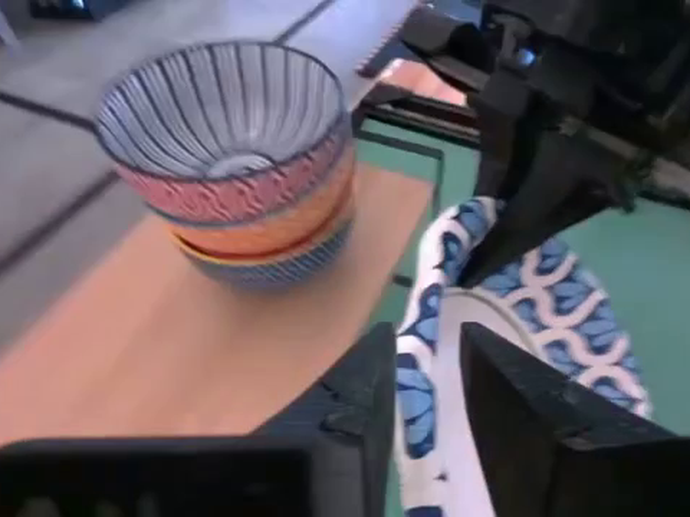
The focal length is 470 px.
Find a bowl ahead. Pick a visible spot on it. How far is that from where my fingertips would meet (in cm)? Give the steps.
Where the fingertips would meet: pixel (428, 344), depth ≈ 11.0 cm
Bowl ahead: pixel (226, 129), depth ≈ 26.7 cm
Ahead = object depth - fingertip depth = 26.7 - 11.0 = 15.7 cm
Right of the fingertips ≈ -10.1 cm
Down from the fingertips ≈ -9.6 cm
Total distance = sqrt(ahead^2 + right^2 + down^2) = sqrt(15.7^2 + (-10.1)^2 + (-9.6)^2) = 21.0 cm
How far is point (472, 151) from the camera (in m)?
0.659
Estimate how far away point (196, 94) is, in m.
0.255
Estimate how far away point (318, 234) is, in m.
0.272
